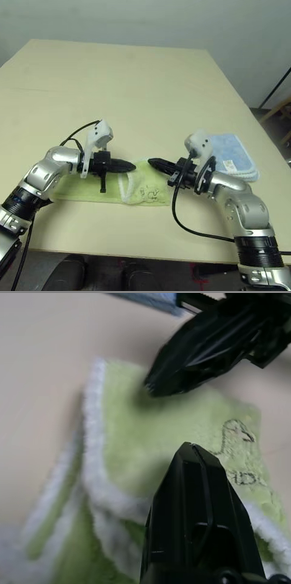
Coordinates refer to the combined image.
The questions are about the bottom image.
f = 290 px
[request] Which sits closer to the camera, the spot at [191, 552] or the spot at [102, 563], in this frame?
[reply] The spot at [191, 552]
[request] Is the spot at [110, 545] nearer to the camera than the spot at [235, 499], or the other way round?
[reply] The spot at [235, 499]
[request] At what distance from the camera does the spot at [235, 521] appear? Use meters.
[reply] 0.081 m
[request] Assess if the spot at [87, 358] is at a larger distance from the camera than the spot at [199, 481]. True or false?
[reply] True
